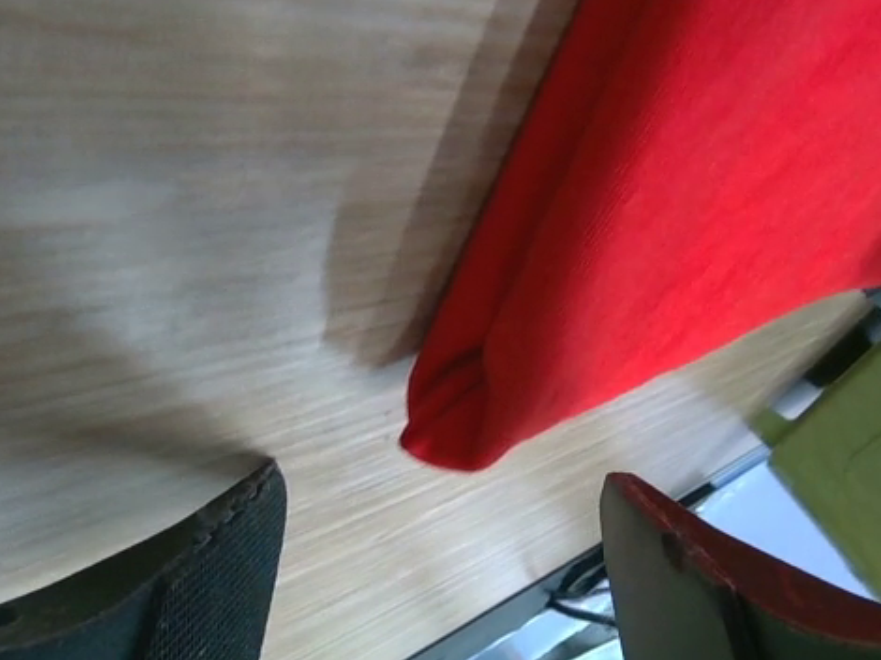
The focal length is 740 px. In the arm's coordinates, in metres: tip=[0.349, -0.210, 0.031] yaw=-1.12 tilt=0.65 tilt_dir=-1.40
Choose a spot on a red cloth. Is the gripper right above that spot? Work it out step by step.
Red cloth: at (771, 105)
Where the gripper would land: (391, 402)
Error right in the image ≈ 0.070 m
Error up in the image ≈ 0.055 m
Image right, in the arm's axes = (cos(yaw), sin(yaw)) = (cos(-1.12), sin(-1.12)) = (0.436, -0.900)
Image up, in the arm's axes = (-sin(yaw), cos(yaw)) = (0.900, 0.436)
Move = error right × image right + error up × image up = 0.070 × (0.436, -0.900) + 0.055 × (0.900, 0.436) = (0.080, -0.039) m
Target = tip + move = (0.349, -0.210) + (0.080, -0.039) = (0.429, -0.249) m
Distance to move = √(0.080² + (-0.039)²) = 0.089 m
Lined up (within 0.02 m)? 0.089 ≥ 0.02, so no
